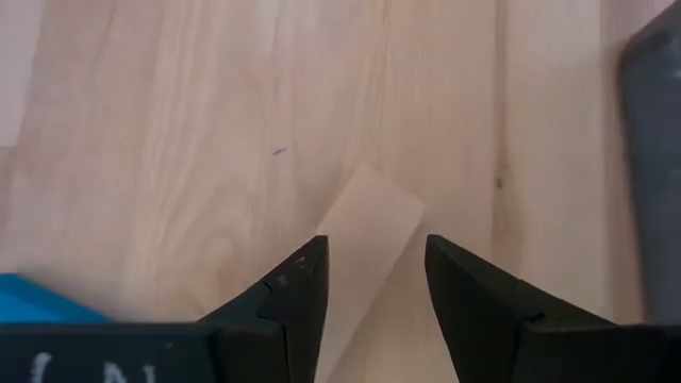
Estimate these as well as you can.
**Question:** Compute the depth of the flat tan block at (367, 213) in camera coordinates. Use centimeters. A rough figure will do. Digits only.
**Answer:** 13

